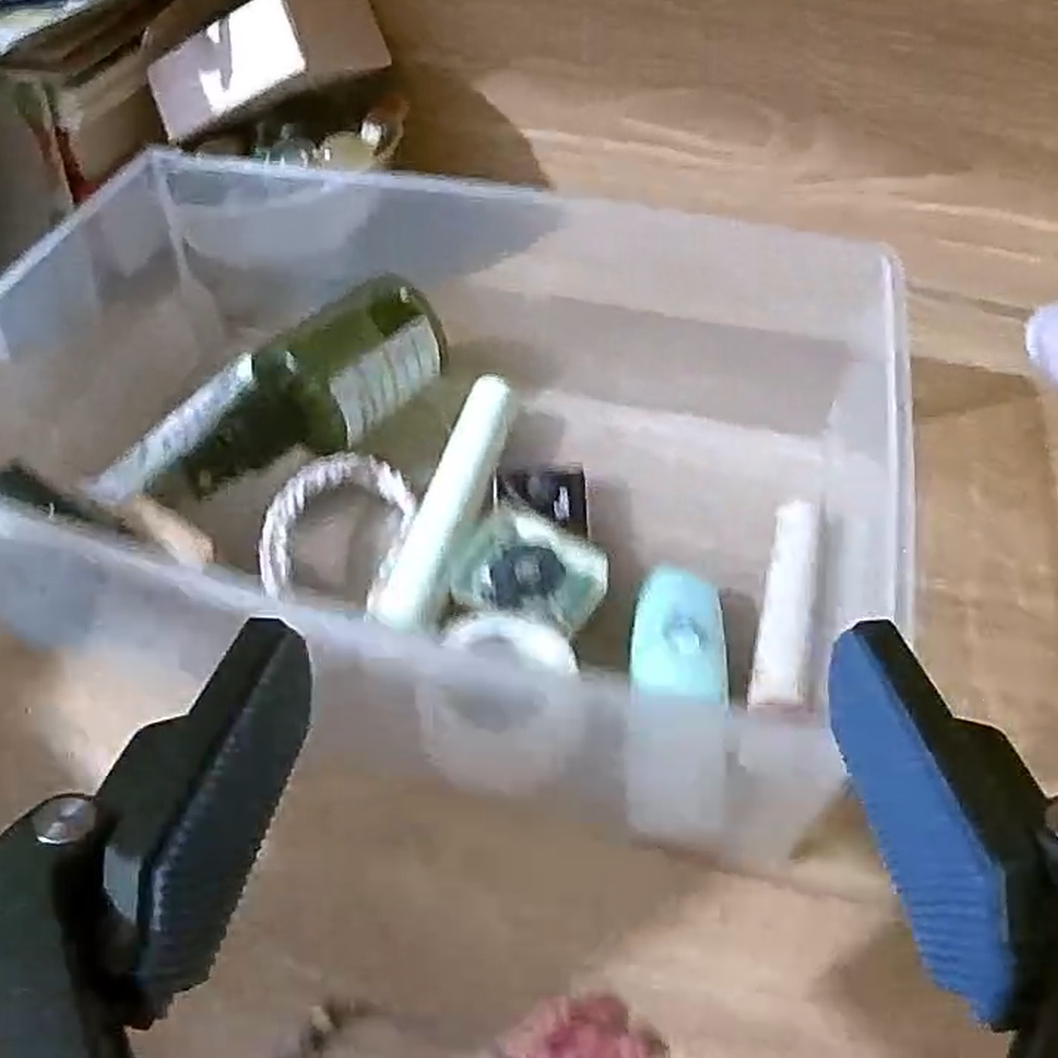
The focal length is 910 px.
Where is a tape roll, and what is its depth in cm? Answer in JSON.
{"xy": [501, 686], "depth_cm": 15.6}
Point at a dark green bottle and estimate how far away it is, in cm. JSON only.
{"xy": [331, 376], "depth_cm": 26.3}
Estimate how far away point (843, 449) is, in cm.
27.3
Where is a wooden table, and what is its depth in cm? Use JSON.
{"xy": [987, 537], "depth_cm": 26.7}
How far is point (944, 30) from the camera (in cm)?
29.2
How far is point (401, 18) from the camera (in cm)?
35.6
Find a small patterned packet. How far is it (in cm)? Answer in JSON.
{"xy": [531, 575], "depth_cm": 23.1}
